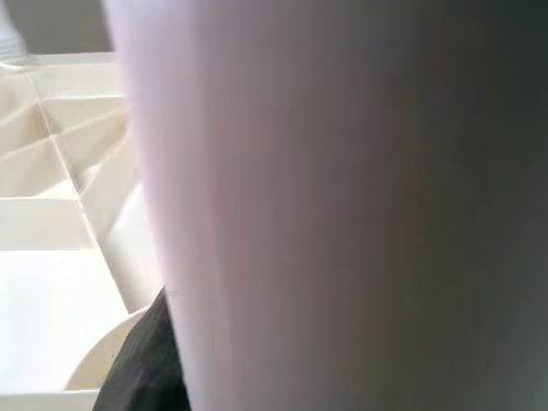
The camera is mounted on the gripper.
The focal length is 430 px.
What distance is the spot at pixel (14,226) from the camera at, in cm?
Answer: approx. 22.5 cm
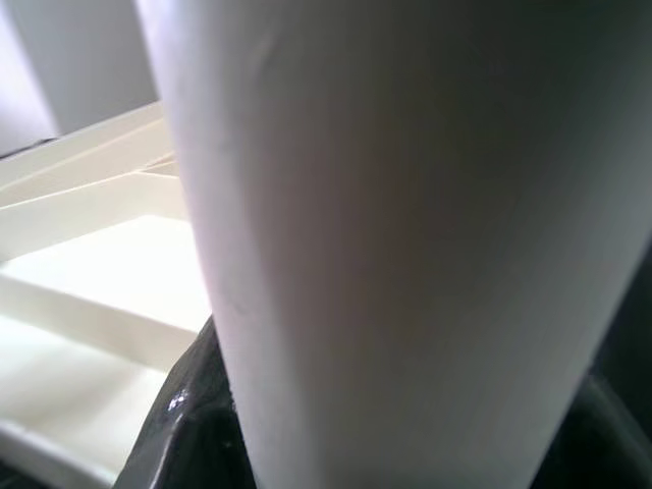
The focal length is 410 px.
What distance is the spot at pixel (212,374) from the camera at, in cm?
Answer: approx. 6.1 cm
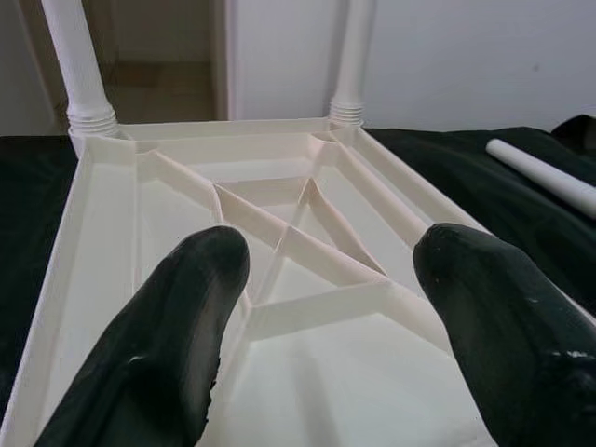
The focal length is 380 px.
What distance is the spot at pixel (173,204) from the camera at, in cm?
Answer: approx. 34.1 cm
